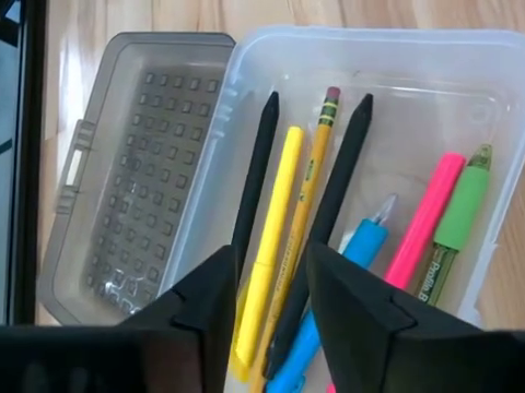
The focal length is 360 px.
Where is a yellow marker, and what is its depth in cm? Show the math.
Pixel: (265, 262)
Opposite edges: (241, 363), (295, 127)
Size in pixels = √((295 − 241)² + (363 − 127)²) = 242 px
Physical size ≈ 12.6 cm
Distance from the camera = focal length × physical size / size in pixels = 360 × 12.6 / 242 = 18.7 cm
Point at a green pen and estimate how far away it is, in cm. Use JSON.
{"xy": [452, 234], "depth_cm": 14.2}
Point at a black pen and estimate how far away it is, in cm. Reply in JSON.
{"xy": [360, 121], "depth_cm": 17.0}
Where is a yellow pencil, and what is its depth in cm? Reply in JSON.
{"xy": [287, 269], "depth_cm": 17.8}
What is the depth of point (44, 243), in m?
0.338
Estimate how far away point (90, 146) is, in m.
0.278
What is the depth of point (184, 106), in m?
0.250
